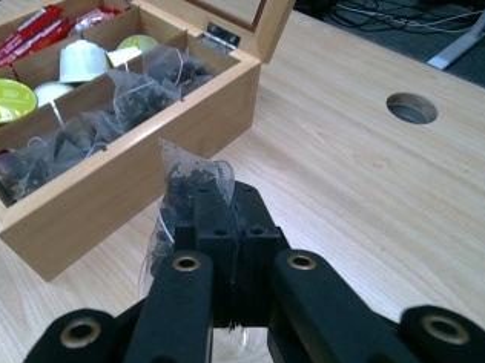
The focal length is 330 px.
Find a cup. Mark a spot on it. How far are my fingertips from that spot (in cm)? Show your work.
Where the fingertips would meet: pixel (220, 203), depth ≈ 11.2 cm
Cup: pixel (83, 57), depth ≈ 28.5 cm
Forward = object depth - fingertip depth = 28.5 - 11.2 = 17.3 cm
Right of the fingertips ≈ -10.4 cm
Down from the fingertips ≈ -11.5 cm
Straight-line distance = sqrt(forward^2 + right^2 + down^2) = sqrt(17.3^2 + (-10.4)^2 + (-11.5)^2) = 23.2 cm
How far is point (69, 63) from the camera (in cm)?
28.5
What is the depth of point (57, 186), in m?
0.20
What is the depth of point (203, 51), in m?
0.30
